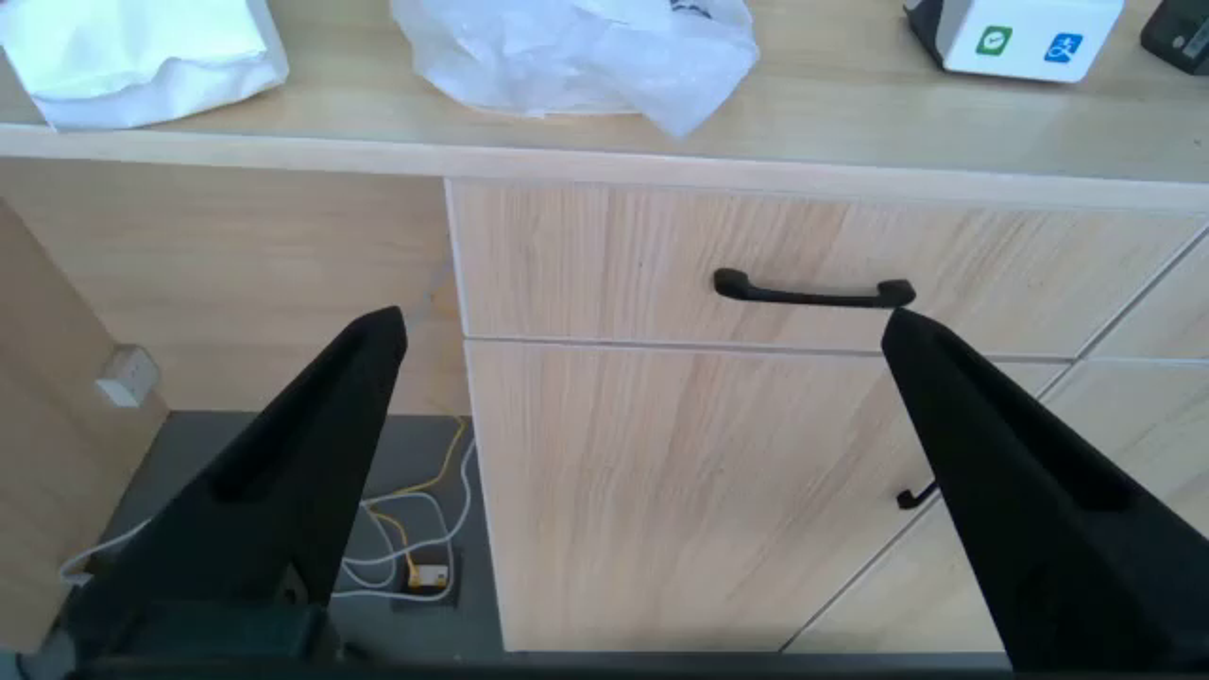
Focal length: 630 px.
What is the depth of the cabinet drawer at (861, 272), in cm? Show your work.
Physical size ≈ 43.4 cm
Edge pixels: (459, 258), (1144, 282)
Apparent size = √((1144 − 459)² + (282 − 258)²) = 685 px
Distance from the camera = focal length × physical size / apparent size = 630 × 43.4 / 685 = 39.9 cm
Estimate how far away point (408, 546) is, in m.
1.154
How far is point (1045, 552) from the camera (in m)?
0.083
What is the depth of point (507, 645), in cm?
95.5
